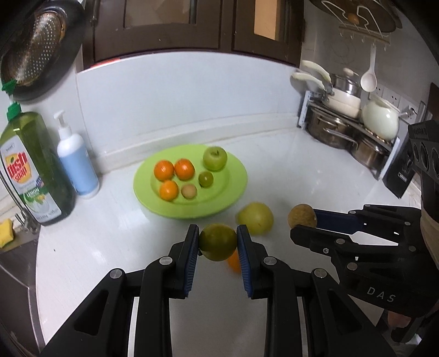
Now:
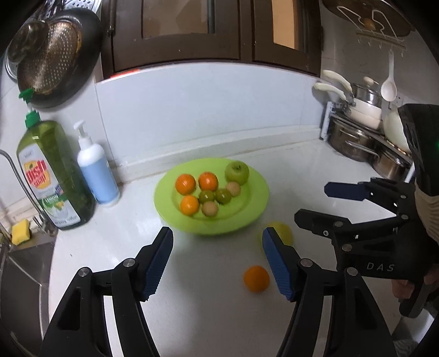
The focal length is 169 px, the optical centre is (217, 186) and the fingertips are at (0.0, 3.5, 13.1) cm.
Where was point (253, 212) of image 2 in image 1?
[232, 195]
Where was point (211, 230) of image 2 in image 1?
[191, 214]
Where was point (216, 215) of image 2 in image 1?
[195, 198]
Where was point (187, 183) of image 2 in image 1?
[165, 169]
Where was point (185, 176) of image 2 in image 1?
[164, 163]
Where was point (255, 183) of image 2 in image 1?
[233, 167]
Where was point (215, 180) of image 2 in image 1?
[192, 167]
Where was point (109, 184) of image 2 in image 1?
[88, 174]
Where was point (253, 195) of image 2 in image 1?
[232, 179]
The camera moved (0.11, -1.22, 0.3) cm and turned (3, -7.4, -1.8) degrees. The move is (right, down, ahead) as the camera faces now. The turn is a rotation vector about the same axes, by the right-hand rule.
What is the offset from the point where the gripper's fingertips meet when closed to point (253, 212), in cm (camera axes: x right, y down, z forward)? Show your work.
Same point in image 1: (232, 195)
Lens distortion: small
Corrected for the turn = (232, 195) rotated by (-3, 7.4, 1.8) degrees = (254, 205)
Disparity in y = 205 - 212 = -7 px, too small to triangulate
Depth by eye ~ 27.6 cm
Right of the camera ~ 6.0 cm
Down from the camera ~ 4.4 cm
From the fingertips = (right, down, depth) - fingertips = (6.0, 4.4, 27.6) - (0.0, 3.5, 13.1) = (6.0, 0.9, 14.5) cm
Is that point where the fingertips would close? no
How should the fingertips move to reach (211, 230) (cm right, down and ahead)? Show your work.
Same point in image 1: (191, 214)
Lens distortion: small
Corrected for the turn = (191, 214) rotated by (-3, 7.4, 1.8) degrees = (212, 222)
Disparity in y = 222 - 230 = -8 px, too small to triangulate
Depth by eye ~ 24.7 cm
Right of the camera ~ -0.9 cm
Down from the camera ~ 6.7 cm
From the fingertips = (right, down, depth) - fingertips = (-0.9, 6.7, 24.7) - (0.0, 3.5, 13.1) = (-0.9, 3.2, 11.6) cm
Is that point where the fingertips would close? no
